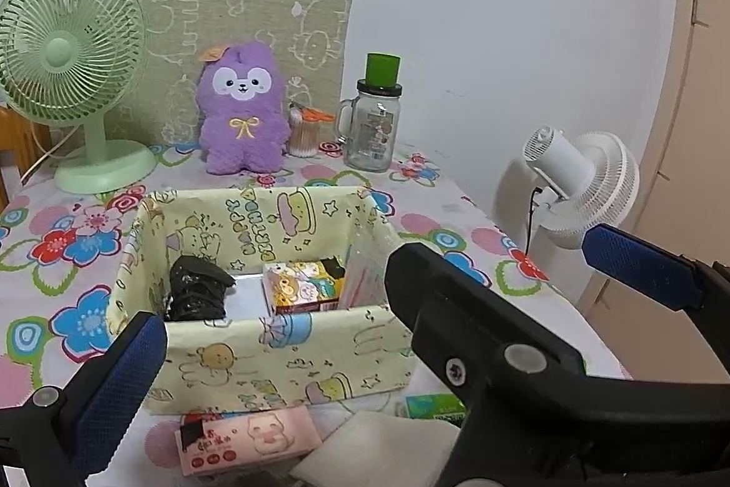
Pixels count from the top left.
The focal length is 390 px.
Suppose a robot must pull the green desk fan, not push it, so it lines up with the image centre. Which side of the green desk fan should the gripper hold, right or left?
right
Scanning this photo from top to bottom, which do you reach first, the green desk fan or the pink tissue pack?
the green desk fan
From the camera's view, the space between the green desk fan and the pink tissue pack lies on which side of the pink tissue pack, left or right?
left
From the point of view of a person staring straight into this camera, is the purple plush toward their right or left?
right
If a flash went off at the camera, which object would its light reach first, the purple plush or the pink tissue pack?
the pink tissue pack
